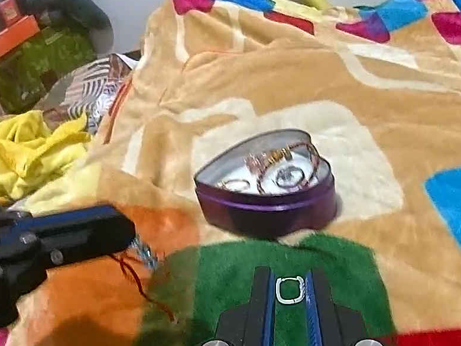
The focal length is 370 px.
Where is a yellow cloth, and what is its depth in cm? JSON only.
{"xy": [20, 157], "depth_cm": 57.3}
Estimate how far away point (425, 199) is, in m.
0.246
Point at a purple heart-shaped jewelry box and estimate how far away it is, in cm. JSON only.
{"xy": [289, 194], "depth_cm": 22.7}
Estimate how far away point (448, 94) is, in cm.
34.5
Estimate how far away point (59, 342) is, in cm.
17.8
